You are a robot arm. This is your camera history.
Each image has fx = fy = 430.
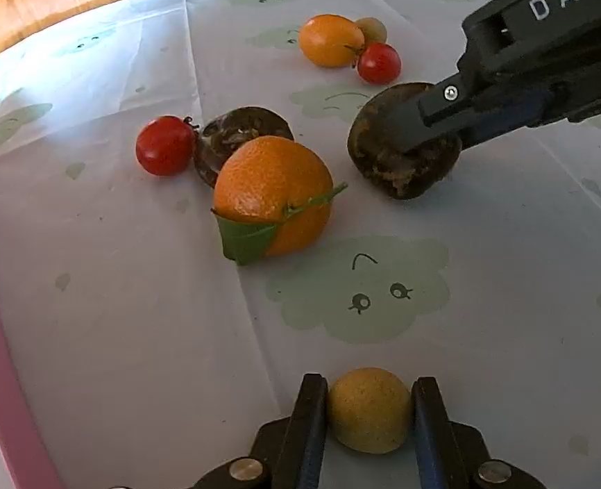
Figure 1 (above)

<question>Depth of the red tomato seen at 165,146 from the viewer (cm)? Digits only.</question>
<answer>18</answer>
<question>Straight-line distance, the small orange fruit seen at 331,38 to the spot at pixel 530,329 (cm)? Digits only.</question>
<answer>19</answer>
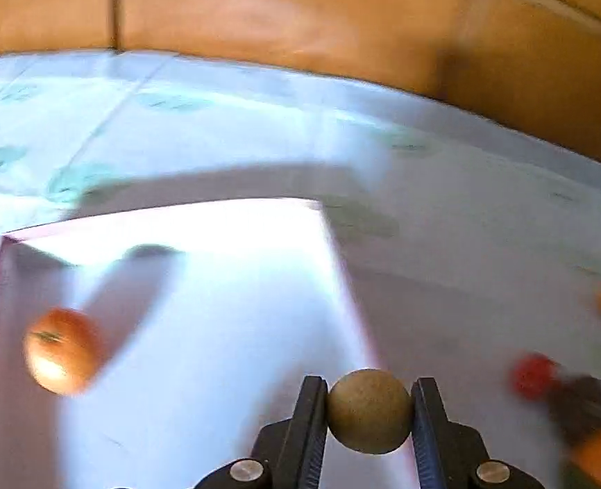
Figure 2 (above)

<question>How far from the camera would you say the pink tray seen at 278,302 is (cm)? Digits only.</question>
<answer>22</answer>
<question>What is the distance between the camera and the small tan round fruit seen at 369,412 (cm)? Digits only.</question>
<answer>10</answer>
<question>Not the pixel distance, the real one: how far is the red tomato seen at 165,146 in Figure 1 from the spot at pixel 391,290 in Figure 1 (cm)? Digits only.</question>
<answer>11</answer>
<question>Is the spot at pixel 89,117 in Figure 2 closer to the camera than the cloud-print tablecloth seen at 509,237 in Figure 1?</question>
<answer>nope</answer>
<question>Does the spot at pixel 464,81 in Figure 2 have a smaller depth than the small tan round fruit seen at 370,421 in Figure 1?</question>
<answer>nope</answer>
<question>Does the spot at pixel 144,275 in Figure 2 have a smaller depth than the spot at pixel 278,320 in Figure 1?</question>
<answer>nope</answer>
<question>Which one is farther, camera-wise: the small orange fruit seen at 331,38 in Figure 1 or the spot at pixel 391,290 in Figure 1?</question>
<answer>small orange fruit seen at 331,38 in Figure 1</answer>
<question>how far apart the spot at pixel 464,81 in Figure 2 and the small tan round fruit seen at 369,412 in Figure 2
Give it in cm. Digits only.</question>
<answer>41</answer>
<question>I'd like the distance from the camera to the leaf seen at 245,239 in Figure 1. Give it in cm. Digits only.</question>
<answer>14</answer>
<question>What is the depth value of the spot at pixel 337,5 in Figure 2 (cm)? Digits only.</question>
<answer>38</answer>
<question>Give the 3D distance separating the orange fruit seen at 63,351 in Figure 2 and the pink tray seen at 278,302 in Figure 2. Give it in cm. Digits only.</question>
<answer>11</answer>
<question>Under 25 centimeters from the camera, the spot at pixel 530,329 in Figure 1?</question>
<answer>yep</answer>
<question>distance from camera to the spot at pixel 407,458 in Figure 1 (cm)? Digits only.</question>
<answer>11</answer>
